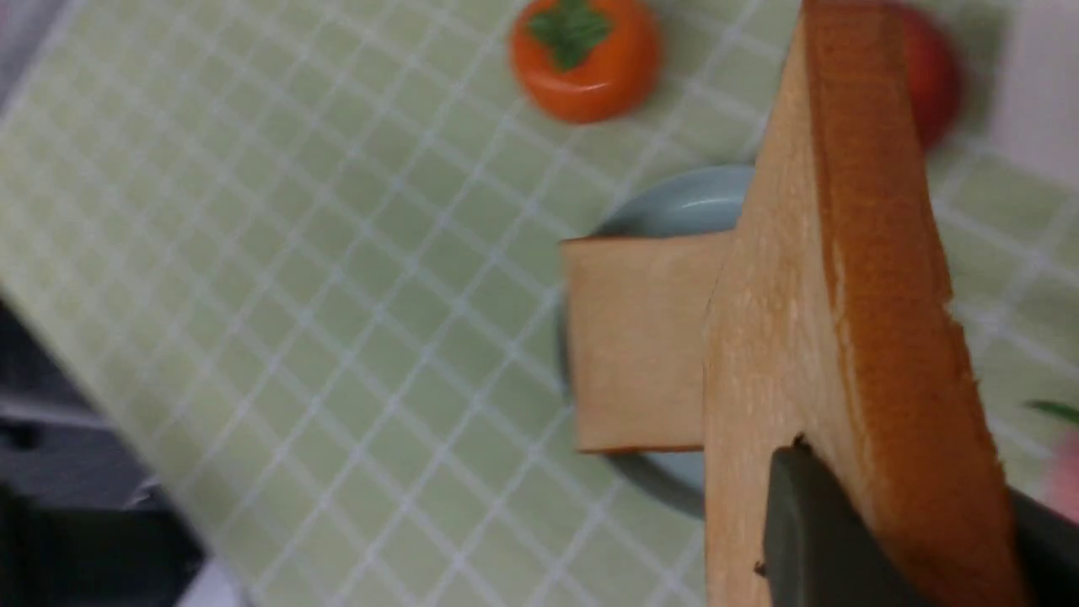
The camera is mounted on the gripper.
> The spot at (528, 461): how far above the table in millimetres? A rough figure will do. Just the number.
0
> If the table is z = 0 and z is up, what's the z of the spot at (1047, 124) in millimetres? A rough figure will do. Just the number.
80
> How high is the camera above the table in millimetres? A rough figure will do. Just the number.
399
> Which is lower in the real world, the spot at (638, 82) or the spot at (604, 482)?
spot at (604, 482)
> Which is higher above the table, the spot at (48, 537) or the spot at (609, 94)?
spot at (48, 537)
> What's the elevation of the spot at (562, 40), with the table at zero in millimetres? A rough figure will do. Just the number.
58
